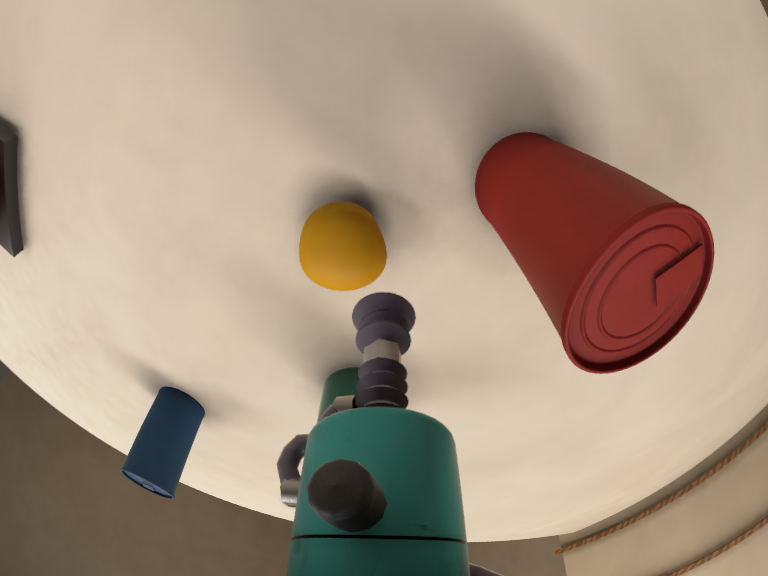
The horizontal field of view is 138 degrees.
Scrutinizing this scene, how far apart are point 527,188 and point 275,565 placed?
4411mm

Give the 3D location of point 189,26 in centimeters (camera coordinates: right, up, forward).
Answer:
(-11.4, 15.4, 11.7)

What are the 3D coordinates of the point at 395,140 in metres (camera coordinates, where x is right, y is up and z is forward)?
(0.006, 0.082, 0.164)

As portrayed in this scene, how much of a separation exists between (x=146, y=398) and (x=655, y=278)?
50.9 cm

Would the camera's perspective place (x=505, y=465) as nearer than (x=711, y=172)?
No

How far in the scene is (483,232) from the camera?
0.643 ft

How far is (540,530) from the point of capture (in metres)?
0.841

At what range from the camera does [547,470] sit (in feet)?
1.433

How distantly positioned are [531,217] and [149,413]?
0.403 m

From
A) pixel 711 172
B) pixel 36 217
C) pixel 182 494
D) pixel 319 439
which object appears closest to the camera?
pixel 319 439

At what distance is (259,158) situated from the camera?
0.169 meters

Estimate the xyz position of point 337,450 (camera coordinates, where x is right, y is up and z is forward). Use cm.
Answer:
(-1.0, -3.4, 6.1)

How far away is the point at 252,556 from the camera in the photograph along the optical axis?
257.4 centimetres

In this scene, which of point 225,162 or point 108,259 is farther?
point 108,259

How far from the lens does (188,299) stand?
231mm

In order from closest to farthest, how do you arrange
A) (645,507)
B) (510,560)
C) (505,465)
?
1. (505,465)
2. (645,507)
3. (510,560)

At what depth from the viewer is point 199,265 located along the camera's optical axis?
212mm

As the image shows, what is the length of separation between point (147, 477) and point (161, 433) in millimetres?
55

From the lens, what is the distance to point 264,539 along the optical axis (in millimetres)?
2827

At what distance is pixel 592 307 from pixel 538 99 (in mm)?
132

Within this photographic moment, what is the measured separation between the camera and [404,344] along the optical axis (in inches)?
4.41

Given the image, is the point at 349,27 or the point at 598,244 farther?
the point at 349,27

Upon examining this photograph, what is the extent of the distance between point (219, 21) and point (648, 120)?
275mm
